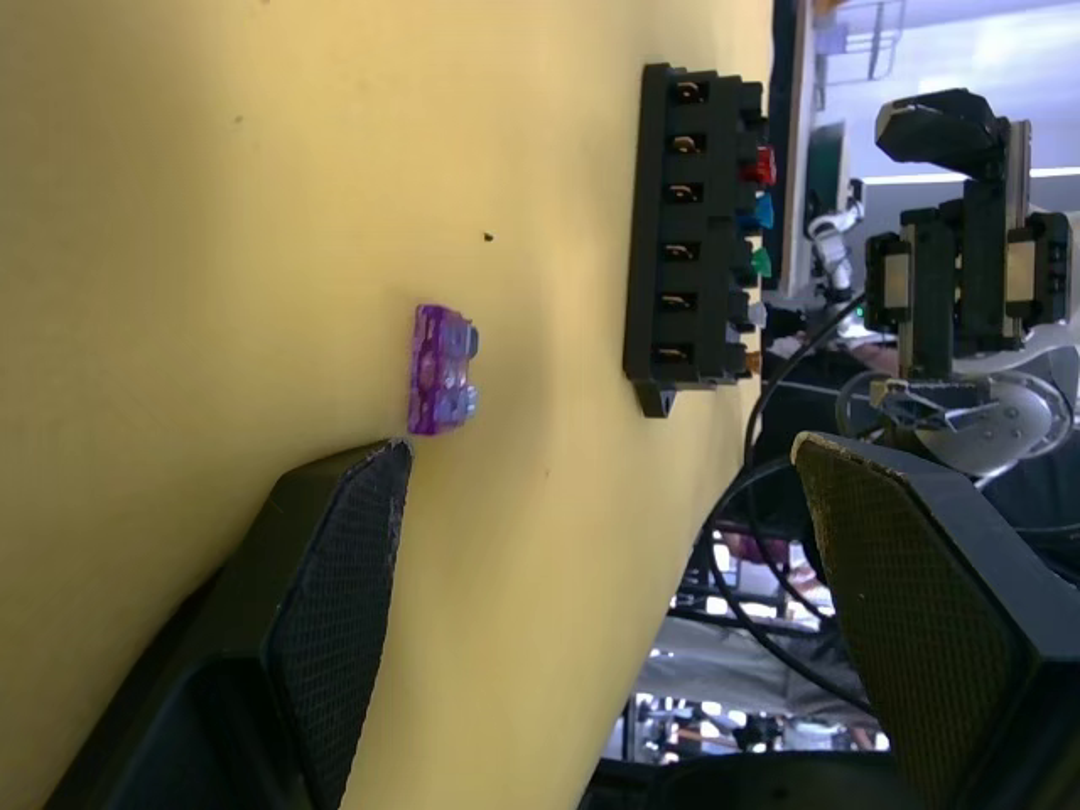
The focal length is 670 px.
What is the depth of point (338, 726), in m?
0.070
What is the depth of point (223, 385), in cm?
7.0
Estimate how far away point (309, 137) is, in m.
0.080
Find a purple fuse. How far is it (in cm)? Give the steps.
Location: (444, 372)
Endpoints: (441, 433), (445, 308)
Size in pixels = sqrt((445 - 441)^2 + (433 - 308)^2) = 125 px
True size: about 1.9 cm
Distance from the camera = focal length * true size / size in pixels = 670 * 1.9 / 125 = 10.2 cm
